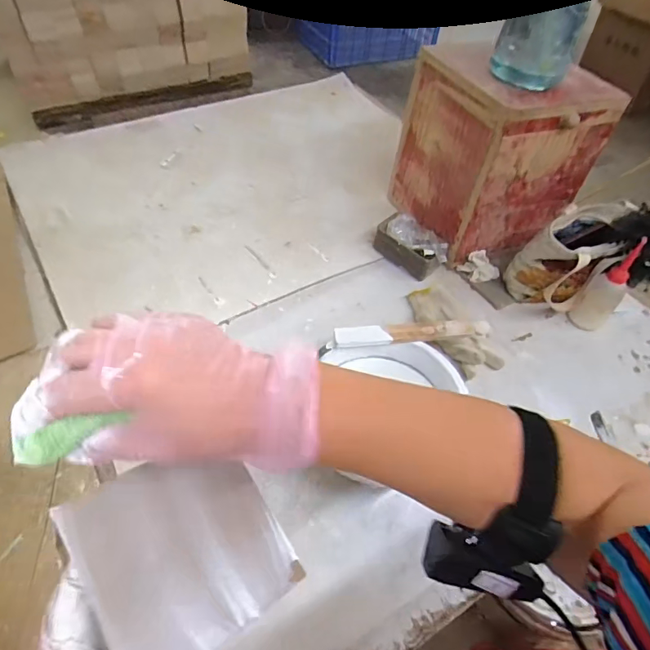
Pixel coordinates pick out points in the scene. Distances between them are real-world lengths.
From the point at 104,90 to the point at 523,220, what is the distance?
239.2 centimetres

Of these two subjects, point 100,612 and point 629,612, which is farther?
point 100,612

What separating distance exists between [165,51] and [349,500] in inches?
102.42

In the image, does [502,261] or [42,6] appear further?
[42,6]

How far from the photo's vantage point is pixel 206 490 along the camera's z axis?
0.291 metres

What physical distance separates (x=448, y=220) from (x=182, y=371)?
0.722 m

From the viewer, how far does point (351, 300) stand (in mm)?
839

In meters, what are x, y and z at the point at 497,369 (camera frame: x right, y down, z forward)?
(0.269, 0.069, 0.737)

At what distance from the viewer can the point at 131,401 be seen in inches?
8.94

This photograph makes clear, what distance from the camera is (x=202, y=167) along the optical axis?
3.558 feet

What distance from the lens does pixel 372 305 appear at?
2.718 ft

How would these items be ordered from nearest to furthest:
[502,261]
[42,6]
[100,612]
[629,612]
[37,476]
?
[629,612]
[100,612]
[37,476]
[502,261]
[42,6]

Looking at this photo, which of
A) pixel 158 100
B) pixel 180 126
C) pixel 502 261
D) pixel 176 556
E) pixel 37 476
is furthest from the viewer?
pixel 158 100

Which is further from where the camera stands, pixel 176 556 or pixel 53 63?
pixel 53 63

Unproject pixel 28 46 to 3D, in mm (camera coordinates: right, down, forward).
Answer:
(-1352, -1274, 2163)

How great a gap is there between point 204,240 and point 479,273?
52.3cm

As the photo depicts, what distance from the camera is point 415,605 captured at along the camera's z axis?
0.539 meters

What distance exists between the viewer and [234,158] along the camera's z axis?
112.3 centimetres

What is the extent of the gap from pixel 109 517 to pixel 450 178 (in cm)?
75.3

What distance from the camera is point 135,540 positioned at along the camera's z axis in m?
0.264

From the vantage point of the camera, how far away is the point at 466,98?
0.762 metres

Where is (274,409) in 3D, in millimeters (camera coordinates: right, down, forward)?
(-26, 44, 245)

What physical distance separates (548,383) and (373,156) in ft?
2.295
